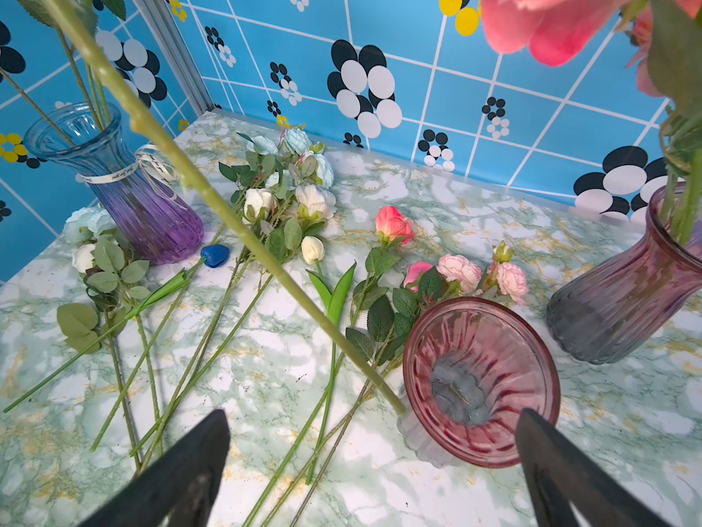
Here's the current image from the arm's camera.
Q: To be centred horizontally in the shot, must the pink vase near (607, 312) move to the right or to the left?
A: left
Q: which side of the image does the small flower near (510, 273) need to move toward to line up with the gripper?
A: left
